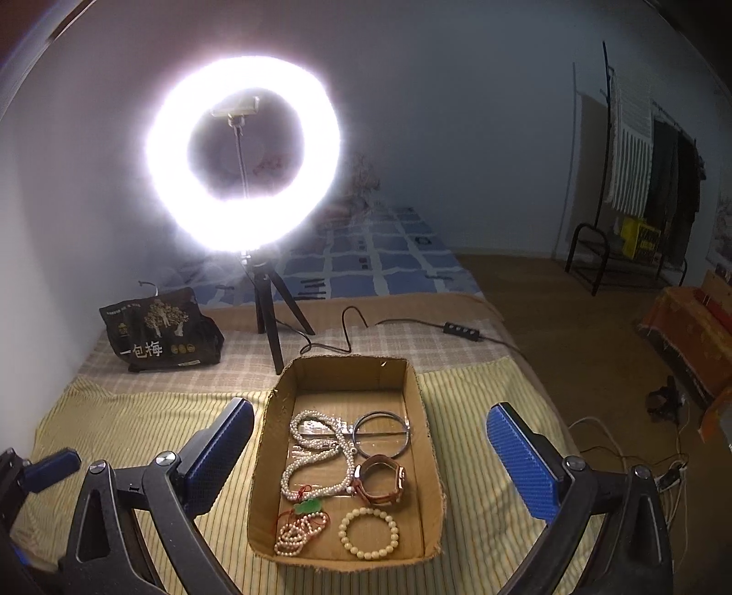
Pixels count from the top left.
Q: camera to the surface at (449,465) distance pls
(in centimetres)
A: 29.9 cm
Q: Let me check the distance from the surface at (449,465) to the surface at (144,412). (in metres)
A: 0.476 m
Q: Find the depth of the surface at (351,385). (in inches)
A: 15.7 in
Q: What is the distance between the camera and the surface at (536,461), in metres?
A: 0.069 m
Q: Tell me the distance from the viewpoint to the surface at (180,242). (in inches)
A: 35.5 in
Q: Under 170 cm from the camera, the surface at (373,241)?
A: Yes
